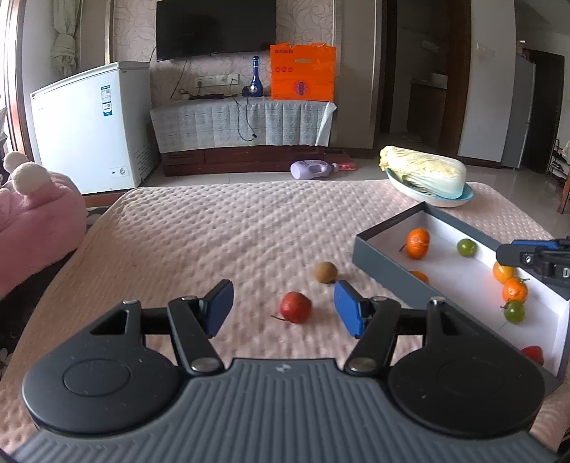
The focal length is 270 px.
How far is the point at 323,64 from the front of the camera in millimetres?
1436

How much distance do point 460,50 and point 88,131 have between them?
3.23m

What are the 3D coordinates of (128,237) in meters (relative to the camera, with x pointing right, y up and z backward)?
(-0.242, -0.021, -0.362)

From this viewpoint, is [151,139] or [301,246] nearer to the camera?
[301,246]

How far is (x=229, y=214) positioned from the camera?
42.9 cm

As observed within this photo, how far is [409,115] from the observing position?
3141 millimetres

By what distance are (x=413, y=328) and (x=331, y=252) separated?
26.3cm

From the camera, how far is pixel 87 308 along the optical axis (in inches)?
9.28

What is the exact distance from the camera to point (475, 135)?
216.3 centimetres

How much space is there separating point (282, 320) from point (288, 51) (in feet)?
5.32

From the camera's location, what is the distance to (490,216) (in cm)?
43.8

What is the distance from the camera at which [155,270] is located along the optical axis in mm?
304

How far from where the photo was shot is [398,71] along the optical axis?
9.376 ft

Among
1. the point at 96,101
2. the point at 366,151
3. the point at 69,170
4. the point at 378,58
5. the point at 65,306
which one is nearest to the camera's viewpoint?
the point at 65,306

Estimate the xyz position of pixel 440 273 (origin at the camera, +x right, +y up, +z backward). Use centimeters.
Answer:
(20.5, -6.6, -30.3)

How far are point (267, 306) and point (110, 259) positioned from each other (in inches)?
9.14

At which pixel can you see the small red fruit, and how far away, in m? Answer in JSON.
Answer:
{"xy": [295, 307], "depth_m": 0.241}

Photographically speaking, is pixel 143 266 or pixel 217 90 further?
pixel 217 90
